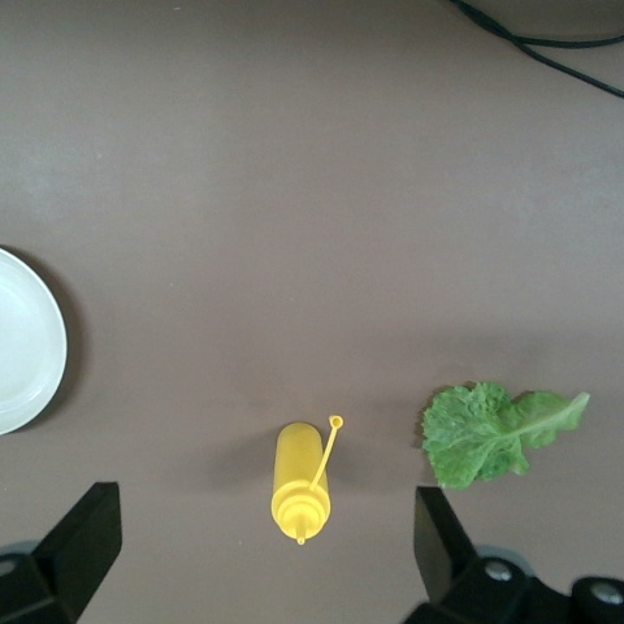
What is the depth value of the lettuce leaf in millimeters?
about 526 millimetres
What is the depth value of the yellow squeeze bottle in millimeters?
about 394 millimetres
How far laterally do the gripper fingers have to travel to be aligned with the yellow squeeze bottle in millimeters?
right: 9 millimetres
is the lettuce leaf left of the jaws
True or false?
false
